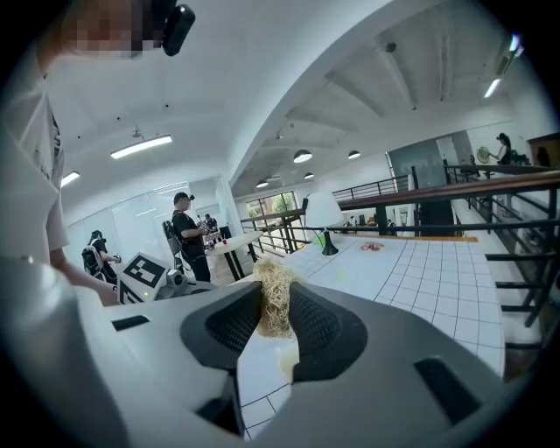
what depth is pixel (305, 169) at Somewhere near 649.5 centimetres.
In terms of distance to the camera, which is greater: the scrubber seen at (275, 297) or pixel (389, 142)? Pixel (389, 142) is the farther one.
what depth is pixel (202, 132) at Maybe 282.6 centimetres.
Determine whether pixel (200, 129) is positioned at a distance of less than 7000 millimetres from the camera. Yes.
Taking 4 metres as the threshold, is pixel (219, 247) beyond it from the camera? No.
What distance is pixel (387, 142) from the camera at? Close to 384.9 centimetres.
